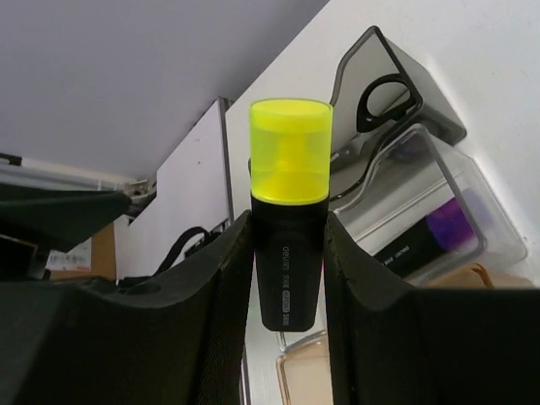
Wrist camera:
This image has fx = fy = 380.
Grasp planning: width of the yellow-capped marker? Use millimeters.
Something like 26 mm.
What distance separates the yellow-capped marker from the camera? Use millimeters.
I'd say 130 mm.
